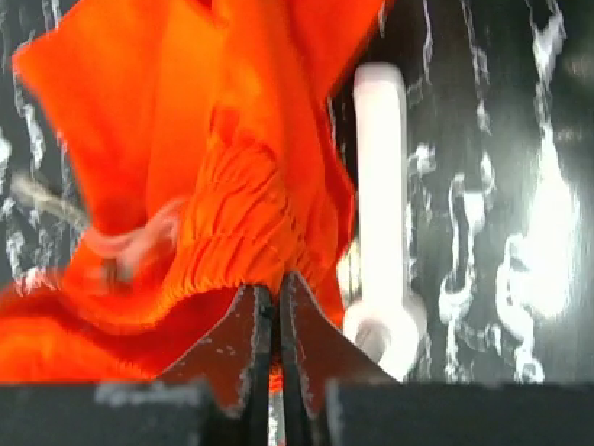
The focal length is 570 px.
What depth does the camera see the spot at pixel (484, 377) at, in cm? Answer in JSON.
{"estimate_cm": 42.6}
Which would the camera see as farther away: the spot at pixel (18, 39) or the spot at pixel (591, 148)? Answer in JSON.
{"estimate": "spot at pixel (18, 39)"}
For this photo, is the spot at pixel (554, 358) or the spot at pixel (577, 42) closer to the camera? Answer in JSON.
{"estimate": "spot at pixel (577, 42)"}
For this image, is the spot at pixel (439, 301) less than 24 centimeters away from the camera? Answer in JSON.
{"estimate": false}
Estimate how far from the lens the spot at pixel (0, 87) is. Answer in cm. Answer in JSON.
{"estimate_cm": 51.1}
